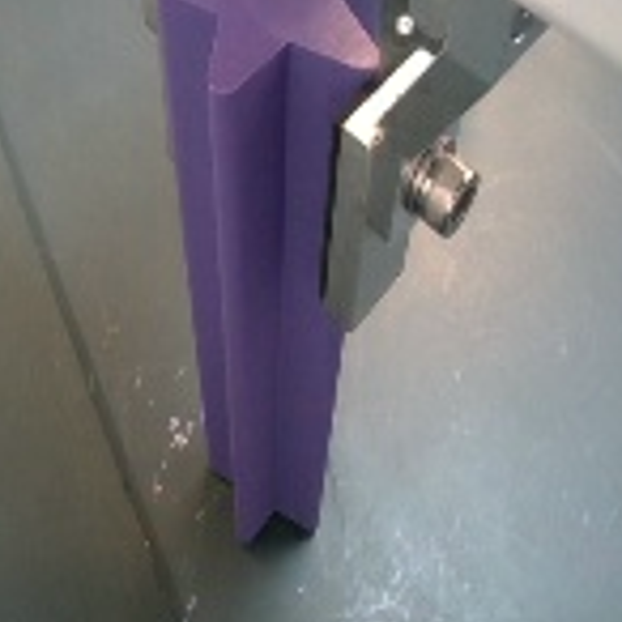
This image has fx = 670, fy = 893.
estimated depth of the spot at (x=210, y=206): 0.14 meters
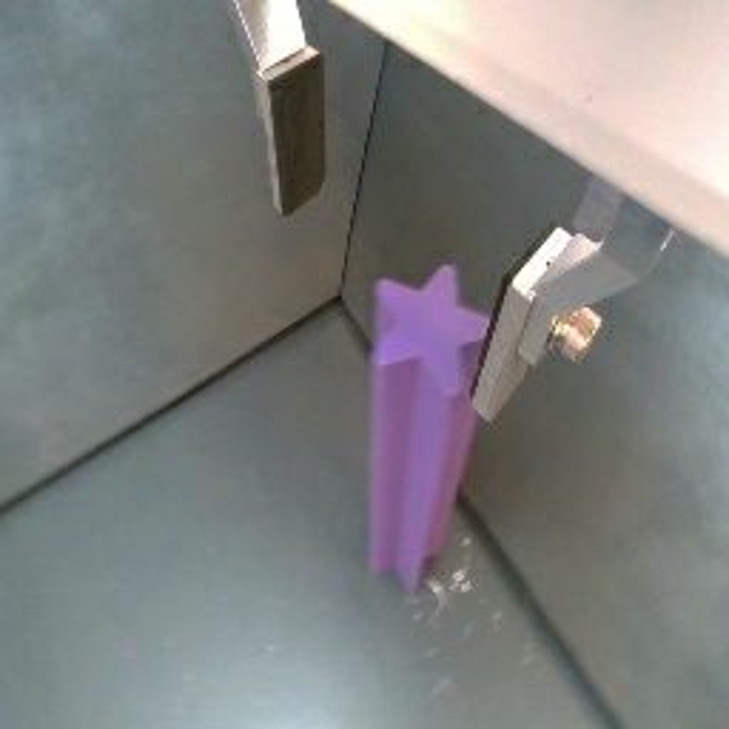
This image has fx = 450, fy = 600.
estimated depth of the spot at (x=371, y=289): 0.34 meters
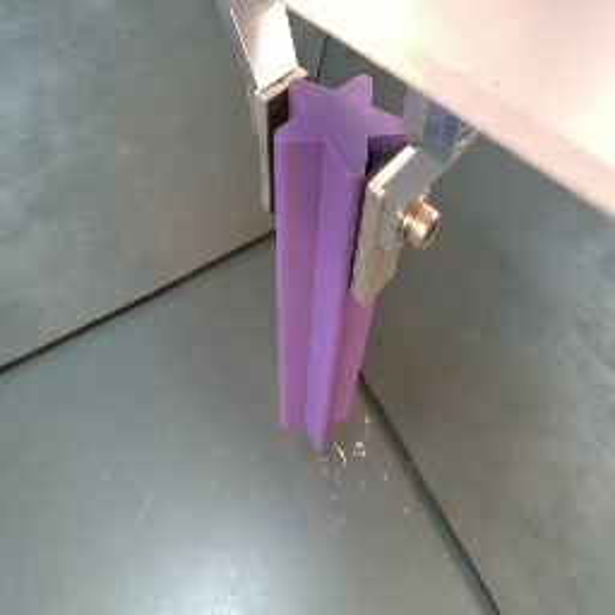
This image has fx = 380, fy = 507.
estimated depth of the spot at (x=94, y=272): 0.32 meters
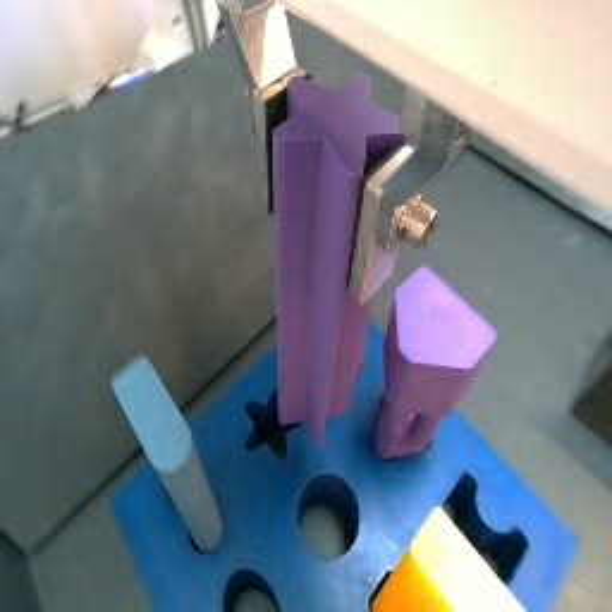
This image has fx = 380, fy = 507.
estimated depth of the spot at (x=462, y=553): 0.15 meters
